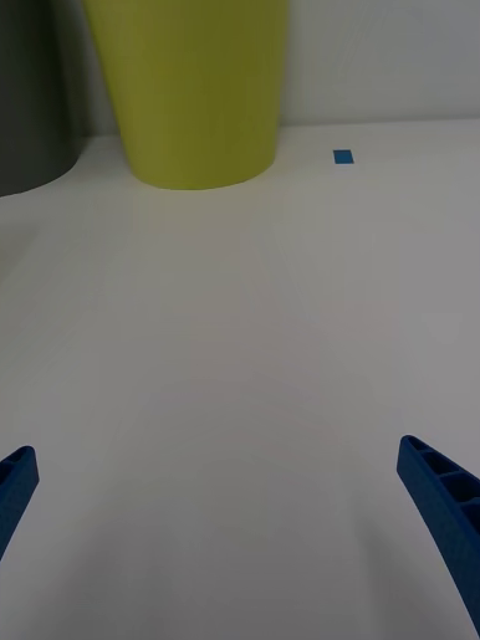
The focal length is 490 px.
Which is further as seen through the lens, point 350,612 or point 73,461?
point 73,461

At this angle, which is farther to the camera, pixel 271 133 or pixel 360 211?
pixel 271 133

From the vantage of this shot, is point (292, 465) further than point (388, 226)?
No

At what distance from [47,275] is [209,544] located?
249 millimetres

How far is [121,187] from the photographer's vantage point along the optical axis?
0.488 metres

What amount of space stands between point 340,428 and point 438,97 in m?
0.497

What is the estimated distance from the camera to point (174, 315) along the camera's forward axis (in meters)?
0.325

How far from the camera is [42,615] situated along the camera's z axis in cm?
18.5

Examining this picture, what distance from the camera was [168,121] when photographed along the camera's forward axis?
0.426 metres

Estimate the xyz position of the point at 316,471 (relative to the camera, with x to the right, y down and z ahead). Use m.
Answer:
(0.036, 0.071, 0.231)

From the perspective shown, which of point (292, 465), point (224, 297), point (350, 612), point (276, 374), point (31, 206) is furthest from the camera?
point (31, 206)

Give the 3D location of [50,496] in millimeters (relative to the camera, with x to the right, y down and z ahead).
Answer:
(-89, 83, 224)

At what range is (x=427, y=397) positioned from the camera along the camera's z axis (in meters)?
0.263

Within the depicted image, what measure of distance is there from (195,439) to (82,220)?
271 mm

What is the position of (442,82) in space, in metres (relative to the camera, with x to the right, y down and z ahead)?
(0.236, -0.278, 0.572)

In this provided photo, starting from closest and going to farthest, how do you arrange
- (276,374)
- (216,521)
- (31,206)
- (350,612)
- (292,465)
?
1. (350,612)
2. (216,521)
3. (292,465)
4. (276,374)
5. (31,206)

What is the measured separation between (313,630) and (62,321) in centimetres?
23.6

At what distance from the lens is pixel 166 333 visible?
31.1cm

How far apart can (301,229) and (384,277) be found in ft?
0.294

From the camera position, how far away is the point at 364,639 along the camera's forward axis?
0.177m

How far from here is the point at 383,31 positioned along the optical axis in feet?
1.750

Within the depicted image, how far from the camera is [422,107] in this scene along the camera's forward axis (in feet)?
1.934

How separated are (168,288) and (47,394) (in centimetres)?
11.4
